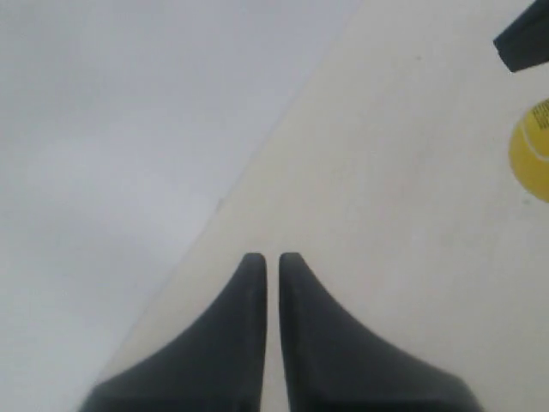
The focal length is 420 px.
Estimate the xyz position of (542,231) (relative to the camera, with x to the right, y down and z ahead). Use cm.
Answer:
(22.6, 3.7, 35.8)

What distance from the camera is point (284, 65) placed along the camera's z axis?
606mm

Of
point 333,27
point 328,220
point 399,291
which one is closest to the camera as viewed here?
point 399,291

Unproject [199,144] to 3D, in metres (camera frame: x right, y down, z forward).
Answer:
(-0.092, -0.053, 0.530)

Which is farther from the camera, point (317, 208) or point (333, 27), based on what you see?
point (333, 27)

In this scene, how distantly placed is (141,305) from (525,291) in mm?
402

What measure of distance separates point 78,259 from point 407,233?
342mm

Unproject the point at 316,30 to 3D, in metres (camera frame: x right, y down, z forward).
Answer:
(0.066, -0.236, 0.640)

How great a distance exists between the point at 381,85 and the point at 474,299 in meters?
0.33

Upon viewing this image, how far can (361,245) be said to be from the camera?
0.44 metres

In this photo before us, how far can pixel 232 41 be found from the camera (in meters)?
0.53

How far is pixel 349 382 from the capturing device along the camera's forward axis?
62mm

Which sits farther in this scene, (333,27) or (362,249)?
(333,27)

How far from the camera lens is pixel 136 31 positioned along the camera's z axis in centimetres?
44.6

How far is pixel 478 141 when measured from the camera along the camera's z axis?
447mm

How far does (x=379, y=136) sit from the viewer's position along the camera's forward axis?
526 mm

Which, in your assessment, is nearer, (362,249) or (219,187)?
(362,249)

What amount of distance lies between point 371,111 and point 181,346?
1.723 ft

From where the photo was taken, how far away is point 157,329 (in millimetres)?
501

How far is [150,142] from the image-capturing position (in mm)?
481

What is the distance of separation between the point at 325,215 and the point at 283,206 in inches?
2.57

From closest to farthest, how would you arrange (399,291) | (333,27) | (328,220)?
(399,291) → (328,220) → (333,27)

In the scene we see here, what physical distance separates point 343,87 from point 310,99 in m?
0.05
